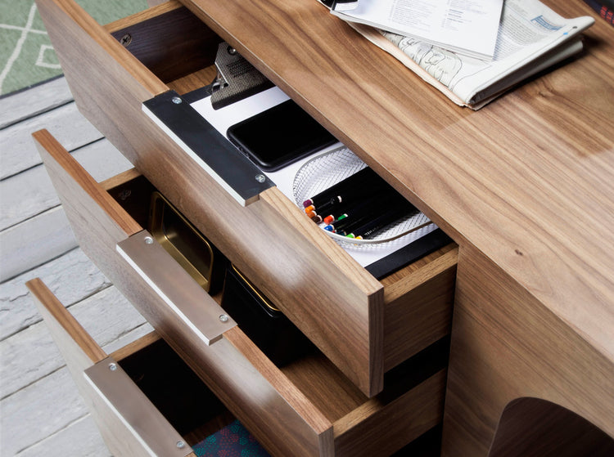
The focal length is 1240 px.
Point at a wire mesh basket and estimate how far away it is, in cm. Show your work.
Location: (338, 172)
Edge pixels: (304, 164), (417, 238)
Size in pixels = sqrt((417 - 304)**2 + (238 - 164)**2) = 135 px
Physical size ~ 16.0 cm
Depth = focal length * physical size / size in pixels = 1240 * 16.0 / 135 = 147.0 cm
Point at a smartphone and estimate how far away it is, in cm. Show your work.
Location: (279, 136)
Edge pixels: (230, 140), (331, 135)
Size in pixels = sqrt((331 - 230)**2 + (140 - 135)**2) = 101 px
Physical size ~ 12.4 cm
Depth = focal length * physical size / size in pixels = 1240 * 12.4 / 101 = 152.2 cm
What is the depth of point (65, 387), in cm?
192.3
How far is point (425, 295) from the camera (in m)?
1.313
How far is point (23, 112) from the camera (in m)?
2.164
